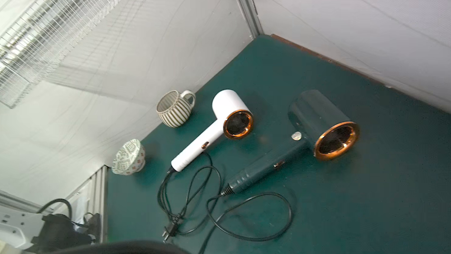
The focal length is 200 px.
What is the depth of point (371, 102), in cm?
39.0
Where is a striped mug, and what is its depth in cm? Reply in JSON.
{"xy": [173, 108], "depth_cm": 62.3}
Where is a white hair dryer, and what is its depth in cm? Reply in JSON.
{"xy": [215, 127], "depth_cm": 50.7}
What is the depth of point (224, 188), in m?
0.429
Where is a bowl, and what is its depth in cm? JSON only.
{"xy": [130, 160], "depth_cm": 63.7}
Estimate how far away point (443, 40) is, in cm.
28.1
